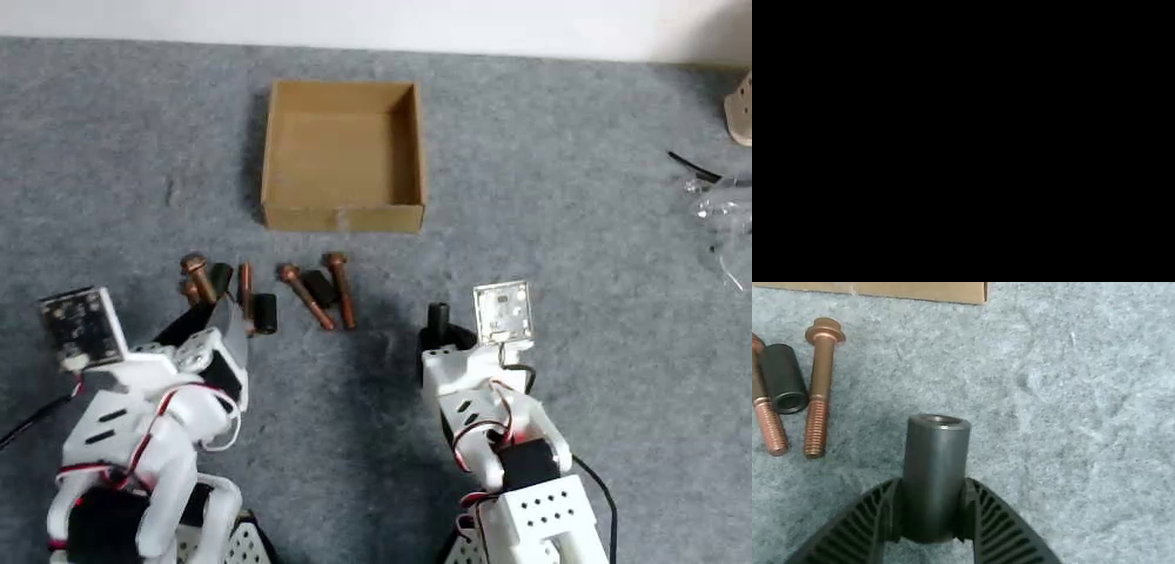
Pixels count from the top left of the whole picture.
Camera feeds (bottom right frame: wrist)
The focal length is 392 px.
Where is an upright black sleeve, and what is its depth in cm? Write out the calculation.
Pixel: (936, 459)
Opposite edges: (902, 475), (962, 482)
Size in pixels = sqrt((962 - 902)**2 + (482 - 475)**2) = 60 px
True size ~ 1.8 cm
Distance = focal length * true size / size in pixels = 392 * 1.8 / 60 = 11.8 cm
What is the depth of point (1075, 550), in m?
0.158
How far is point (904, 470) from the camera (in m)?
0.120
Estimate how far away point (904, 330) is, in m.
0.219
